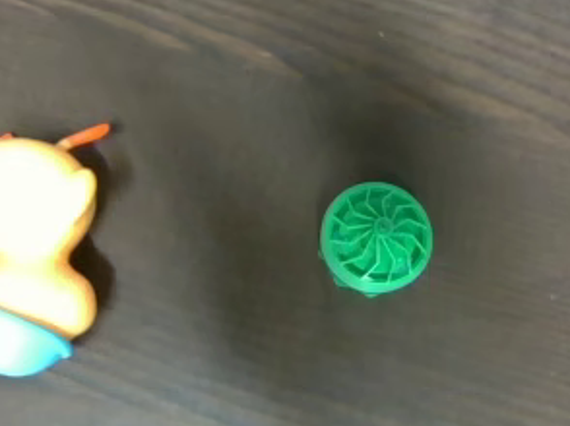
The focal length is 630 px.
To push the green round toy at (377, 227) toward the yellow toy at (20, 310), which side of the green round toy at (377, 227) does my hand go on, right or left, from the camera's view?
right
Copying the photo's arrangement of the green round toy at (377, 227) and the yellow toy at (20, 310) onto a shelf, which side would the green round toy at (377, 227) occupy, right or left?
right
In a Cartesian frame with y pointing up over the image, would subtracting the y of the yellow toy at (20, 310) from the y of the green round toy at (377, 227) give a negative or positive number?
positive
